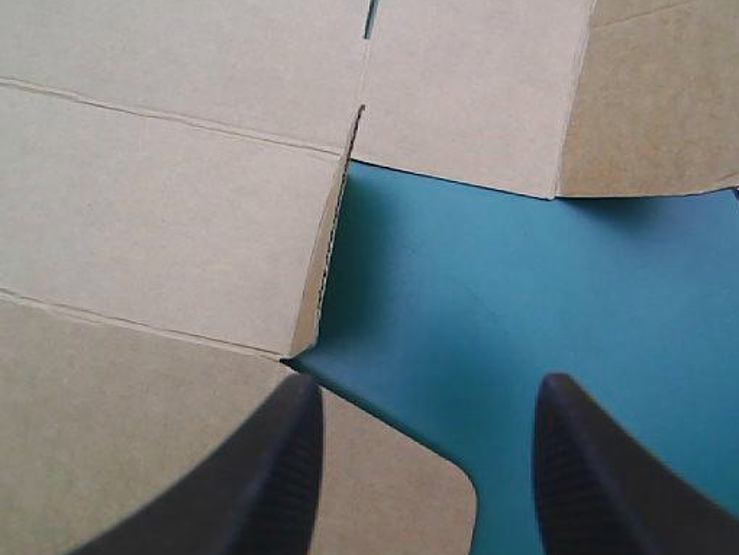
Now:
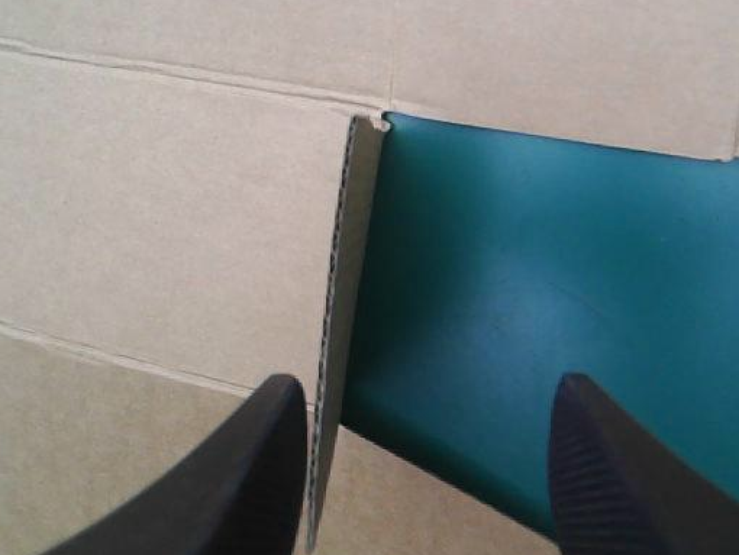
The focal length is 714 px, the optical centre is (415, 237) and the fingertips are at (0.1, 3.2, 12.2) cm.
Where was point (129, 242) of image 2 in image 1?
[138, 235]
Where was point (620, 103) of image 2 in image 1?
[491, 162]
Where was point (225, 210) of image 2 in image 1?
[223, 217]
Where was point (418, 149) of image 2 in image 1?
[363, 183]
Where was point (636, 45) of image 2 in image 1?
[500, 130]
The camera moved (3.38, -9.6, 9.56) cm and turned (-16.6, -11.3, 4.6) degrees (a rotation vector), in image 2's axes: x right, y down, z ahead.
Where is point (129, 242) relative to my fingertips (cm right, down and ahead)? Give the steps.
Match in image 1: (138, 235)
Lens distortion: small
Corrected for the turn = (138, 235) rotated by (16.6, 11.3, -4.6) degrees = (276, 44)
Parallax in y = 44 - 242 = -198 px
Pixels from centre = 44 - 237 = -193 px
Depth = (focal length * move down - pixels from centre * move ahead) / parallax = (714 * (-9.6) - (-193) * 9.56) / (-198) = (-6854.4 - (-1845.08)) / (-198) = -5009.32 / (-198) = 25.3 cm
Right of the camera = (x - centre x) * depth / focal length = (129 - 415) * 25.3 / 714 = -10.1 cm
Down from the camera = (y - centre y) * depth / focal length = (242 - 237) * 25.3 / 714 = 0.2 cm
Offset = (right, down, depth) - fingertips = (-10.1, 0.2, 25.3) - (0.1, 3.2, 12.2) = (-10.2, -3.0, 13.1) cm
Is that point where the fingertips would close? no
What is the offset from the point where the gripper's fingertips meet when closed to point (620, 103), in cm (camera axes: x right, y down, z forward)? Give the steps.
Match in image 1: (491, 162)
Lens distortion: small
Corrected for the turn = (491, 162) rotated by (16.6, 11.3, -4.6) degrees = (635, -82)
Parallax in y = -82 - 103 = -185 px
Pixels from centre = -82 - 237 = -319 px
Depth = (focal length * move down - pixels from centre * move ahead) / parallax = (714 * (-9.6) - (-319) * 9.56) / (-185) = (-6854.4 - (-3049.64)) / (-185) = -3804.76 / (-185) = 20.6 cm
Right of the camera = (x - centre x) * depth / focal length = (620 - 415) * 20.6 / 714 = 5.9 cm
Down from the camera = (y - centre y) * depth / focal length = (103 - 237) * 20.6 / 714 = -3.9 cm
Offset = (right, down, depth) - fingertips = (5.9, -3.9, 20.6) - (0.1, 3.2, 12.2) = (5.8, -7.1, 8.4) cm
Is that point where the fingertips would close? no
